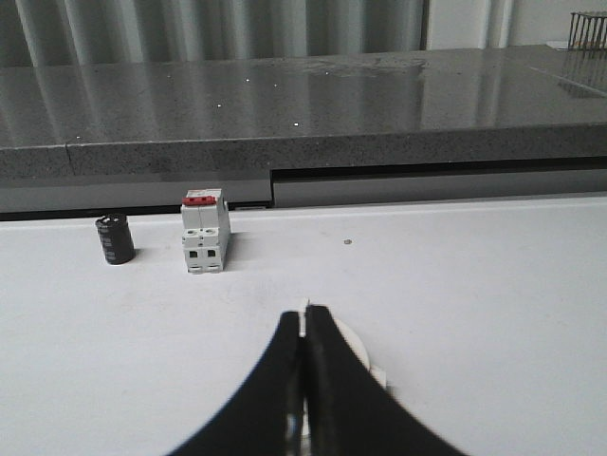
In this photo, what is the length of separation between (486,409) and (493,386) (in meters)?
0.023

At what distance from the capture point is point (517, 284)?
431 millimetres

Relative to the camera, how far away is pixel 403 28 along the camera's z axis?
1.044 m

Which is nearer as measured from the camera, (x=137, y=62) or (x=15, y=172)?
(x=15, y=172)

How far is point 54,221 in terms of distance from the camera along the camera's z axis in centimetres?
58.3

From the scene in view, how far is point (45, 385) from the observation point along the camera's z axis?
344 millimetres

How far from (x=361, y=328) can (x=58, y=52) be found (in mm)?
1015

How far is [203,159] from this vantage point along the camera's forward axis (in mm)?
544

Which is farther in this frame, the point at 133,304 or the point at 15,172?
the point at 15,172

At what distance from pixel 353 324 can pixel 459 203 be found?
0.268 m

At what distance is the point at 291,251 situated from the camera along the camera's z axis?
49.7cm

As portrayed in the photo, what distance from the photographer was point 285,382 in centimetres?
8.1

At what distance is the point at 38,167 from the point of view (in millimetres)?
545

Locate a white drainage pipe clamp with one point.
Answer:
(357,348)

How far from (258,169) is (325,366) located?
18.88 inches

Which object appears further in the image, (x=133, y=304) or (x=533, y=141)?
(x=533, y=141)

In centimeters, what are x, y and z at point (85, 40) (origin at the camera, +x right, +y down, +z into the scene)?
(-47.2, -38.8, 103.7)

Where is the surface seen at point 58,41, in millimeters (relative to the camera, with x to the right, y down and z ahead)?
(-542, -392, 1055)
